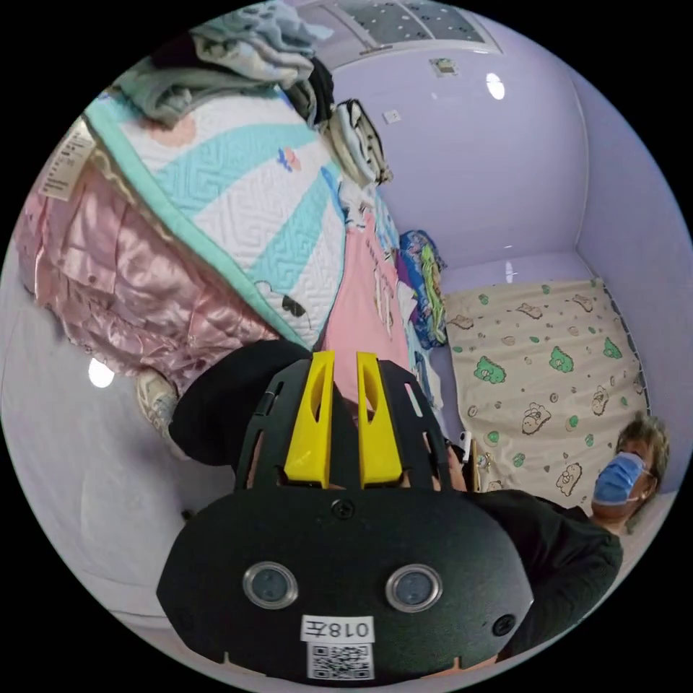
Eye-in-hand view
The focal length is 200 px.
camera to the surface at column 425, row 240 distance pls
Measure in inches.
81.6 inches.

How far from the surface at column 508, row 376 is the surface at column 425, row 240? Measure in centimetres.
Somewhere around 174.0 centimetres.

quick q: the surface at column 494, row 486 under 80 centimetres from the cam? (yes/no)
No

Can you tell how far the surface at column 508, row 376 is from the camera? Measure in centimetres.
158.1 centimetres, roughly.

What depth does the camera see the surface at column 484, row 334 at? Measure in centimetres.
Close to 184.4 centimetres.

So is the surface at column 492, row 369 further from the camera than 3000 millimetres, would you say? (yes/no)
No

